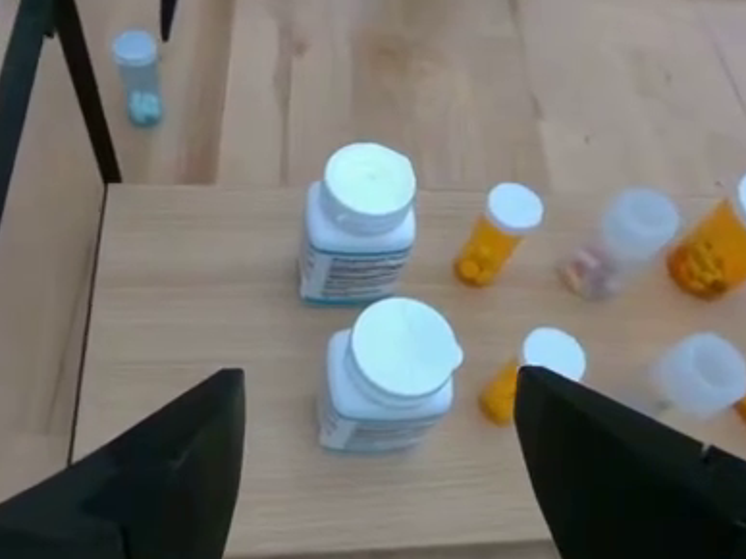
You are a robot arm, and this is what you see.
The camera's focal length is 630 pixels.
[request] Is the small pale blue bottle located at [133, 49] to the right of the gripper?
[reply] no
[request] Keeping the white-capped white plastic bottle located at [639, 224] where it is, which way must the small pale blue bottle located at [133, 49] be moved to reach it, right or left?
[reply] right
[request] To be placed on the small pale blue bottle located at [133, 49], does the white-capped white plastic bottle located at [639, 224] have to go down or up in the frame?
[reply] up
